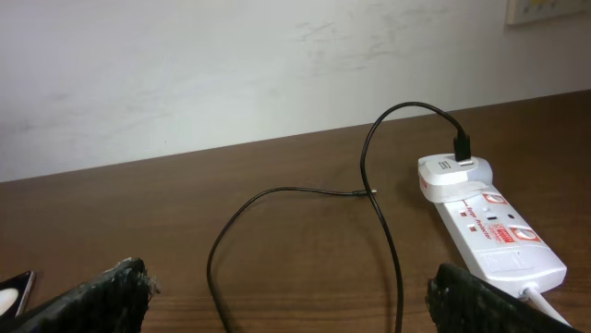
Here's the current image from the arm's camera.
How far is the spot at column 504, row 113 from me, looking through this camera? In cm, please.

53.4

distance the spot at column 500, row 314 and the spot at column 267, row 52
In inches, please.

22.1

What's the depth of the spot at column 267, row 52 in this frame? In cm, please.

56.2

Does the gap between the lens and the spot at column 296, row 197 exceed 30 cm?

yes

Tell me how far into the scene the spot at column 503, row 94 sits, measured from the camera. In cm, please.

56.1

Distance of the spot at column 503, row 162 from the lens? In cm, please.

41.1

